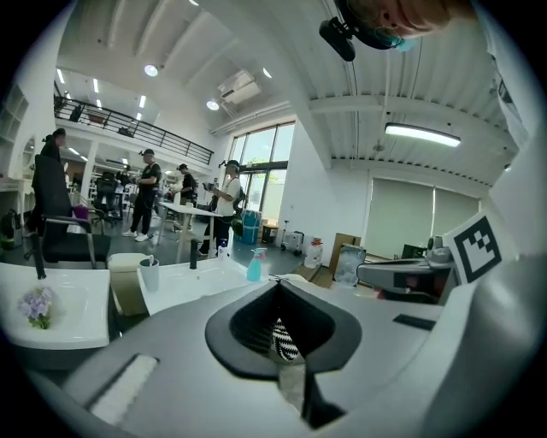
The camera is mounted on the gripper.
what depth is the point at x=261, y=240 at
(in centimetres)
about 372.7 cm
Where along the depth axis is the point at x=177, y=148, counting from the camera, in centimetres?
about 431.5 cm
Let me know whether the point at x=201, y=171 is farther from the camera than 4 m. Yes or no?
yes
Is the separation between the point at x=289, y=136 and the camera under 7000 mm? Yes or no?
yes
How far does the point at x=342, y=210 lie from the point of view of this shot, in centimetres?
about 290.9 cm
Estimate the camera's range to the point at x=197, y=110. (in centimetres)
about 430.9 cm
